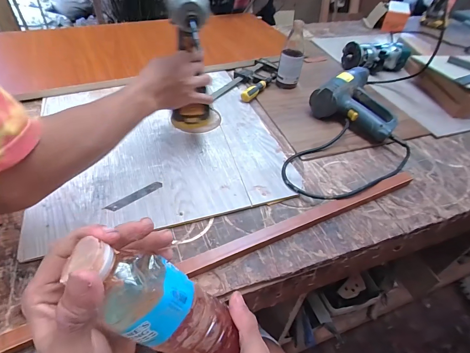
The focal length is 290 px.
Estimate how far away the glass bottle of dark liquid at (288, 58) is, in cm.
79.3
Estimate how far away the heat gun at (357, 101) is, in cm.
74.9
